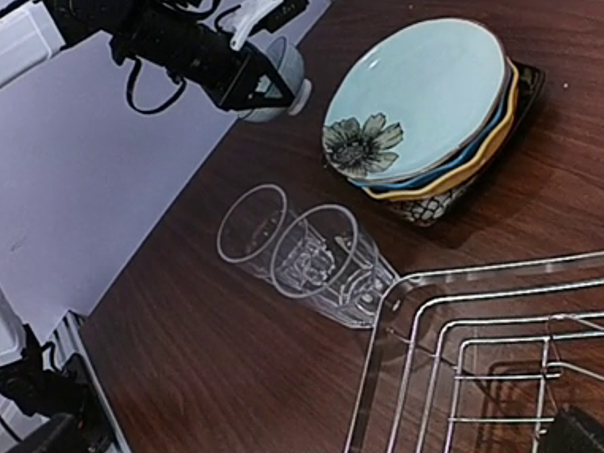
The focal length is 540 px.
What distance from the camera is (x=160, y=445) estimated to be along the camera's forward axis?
538 millimetres

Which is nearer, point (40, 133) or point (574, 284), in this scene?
point (574, 284)

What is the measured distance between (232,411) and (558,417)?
0.453m

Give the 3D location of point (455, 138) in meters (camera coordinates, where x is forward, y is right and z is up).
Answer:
(0.424, 0.126, 0.071)

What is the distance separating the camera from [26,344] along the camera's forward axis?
0.569m

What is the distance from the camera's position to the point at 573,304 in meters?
0.354

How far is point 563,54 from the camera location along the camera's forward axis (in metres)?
0.474

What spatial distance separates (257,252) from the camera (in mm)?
464

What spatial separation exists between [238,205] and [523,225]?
0.871 feet

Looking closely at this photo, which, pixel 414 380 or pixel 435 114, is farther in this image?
pixel 435 114

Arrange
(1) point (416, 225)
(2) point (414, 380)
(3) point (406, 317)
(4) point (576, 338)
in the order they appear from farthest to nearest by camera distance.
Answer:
(1) point (416, 225) > (3) point (406, 317) > (2) point (414, 380) > (4) point (576, 338)

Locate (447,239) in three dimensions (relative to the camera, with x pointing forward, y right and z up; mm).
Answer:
(457, 126, -13)

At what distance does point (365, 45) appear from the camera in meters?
0.707

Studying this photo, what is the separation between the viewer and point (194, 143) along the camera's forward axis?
0.845 meters

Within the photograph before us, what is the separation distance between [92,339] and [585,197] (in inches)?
26.10

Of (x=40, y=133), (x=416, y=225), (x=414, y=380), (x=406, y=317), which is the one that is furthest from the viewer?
(x=40, y=133)

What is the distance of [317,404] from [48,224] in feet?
1.728

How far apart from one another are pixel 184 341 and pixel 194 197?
241 millimetres

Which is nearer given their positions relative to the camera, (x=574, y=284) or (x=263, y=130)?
(x=574, y=284)

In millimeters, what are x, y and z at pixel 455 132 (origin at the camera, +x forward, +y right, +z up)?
(431, 128, 77)

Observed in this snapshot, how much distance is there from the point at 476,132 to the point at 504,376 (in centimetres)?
19.1

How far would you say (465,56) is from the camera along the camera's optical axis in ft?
1.524

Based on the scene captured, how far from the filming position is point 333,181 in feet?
1.964
